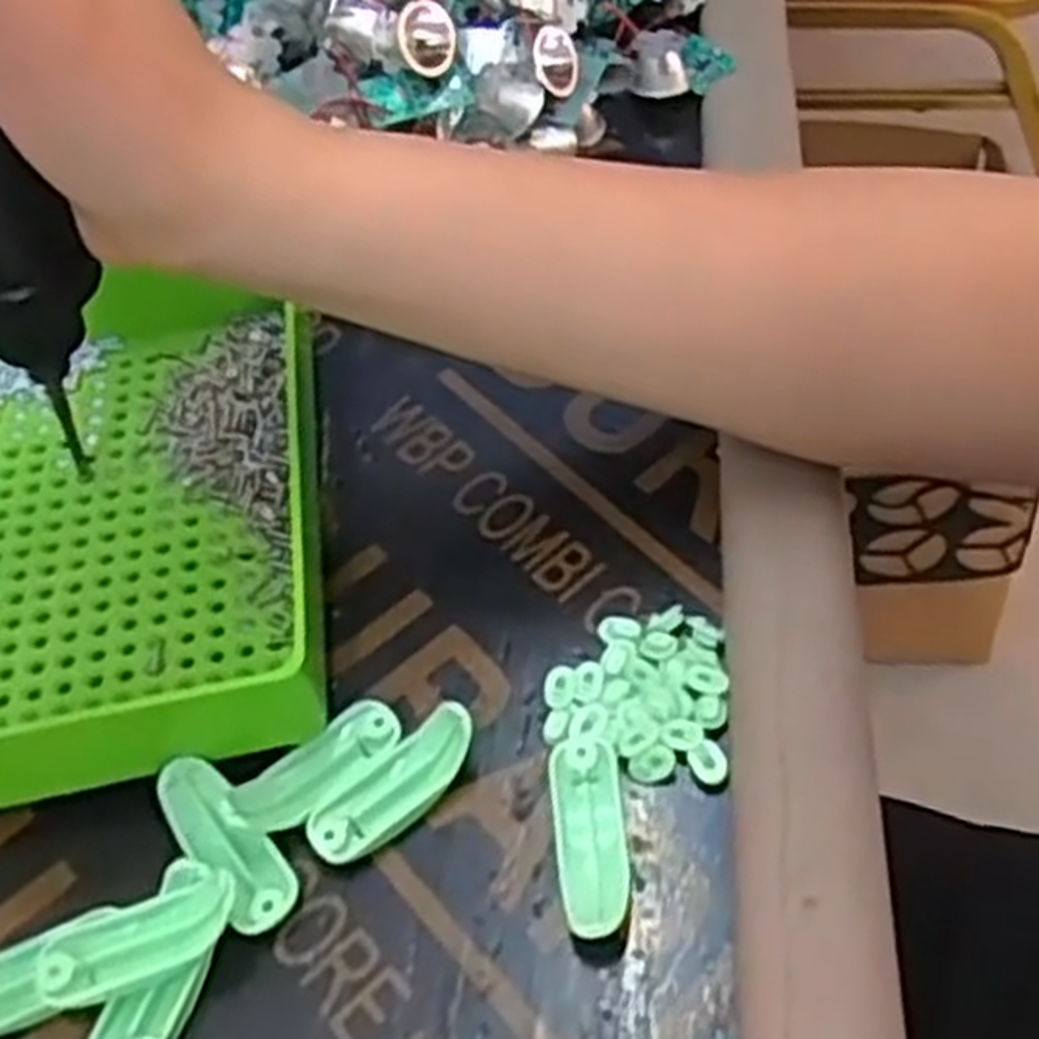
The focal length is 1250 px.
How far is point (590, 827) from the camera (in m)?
0.270
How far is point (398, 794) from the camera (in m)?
0.279
